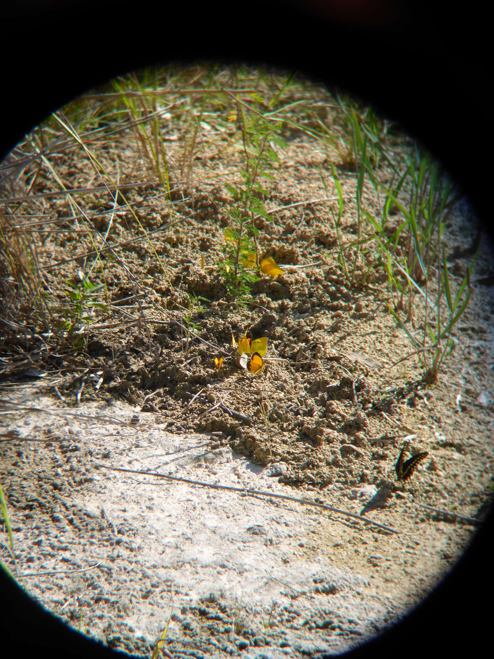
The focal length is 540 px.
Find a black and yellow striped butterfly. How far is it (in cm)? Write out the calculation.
Location: (407, 464)
Edge pixels: (398, 479), (423, 450)
Size in the image = √((423 − 398)² + (479 − 450)²) = 38 px
Actual size ≈ 4.8 cm
Distance = focal length × actual size ÷ size in the image = 540 × 4.8 ÷ 38 = 68.2 cm
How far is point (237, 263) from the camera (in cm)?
89.3
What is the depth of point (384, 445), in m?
0.728
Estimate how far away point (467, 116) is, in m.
0.667
